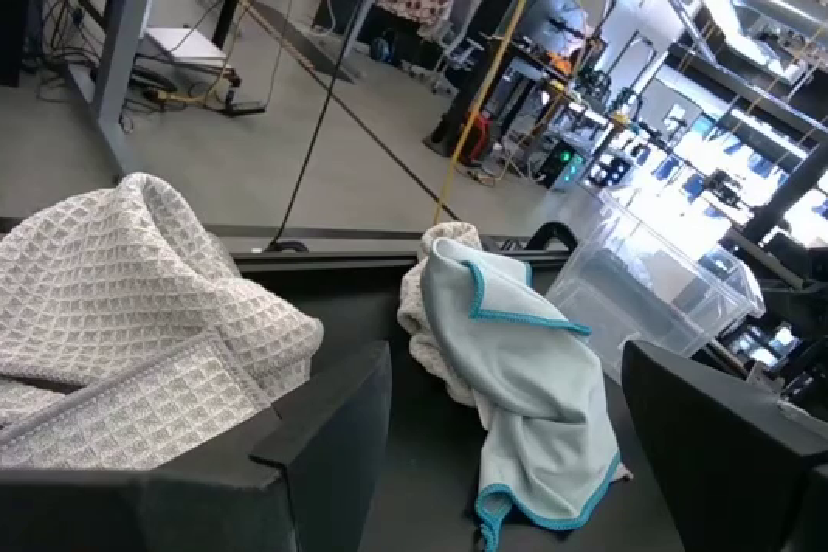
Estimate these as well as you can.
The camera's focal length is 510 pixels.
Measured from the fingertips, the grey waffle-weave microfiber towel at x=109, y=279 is 20.0 cm away.
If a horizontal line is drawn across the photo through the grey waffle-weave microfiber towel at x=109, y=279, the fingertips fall below it.
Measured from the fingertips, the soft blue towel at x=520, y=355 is 23.8 cm away.
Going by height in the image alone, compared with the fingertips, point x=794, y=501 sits lower.
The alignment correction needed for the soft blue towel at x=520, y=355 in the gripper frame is 3.0 cm right and 10.7 cm down.
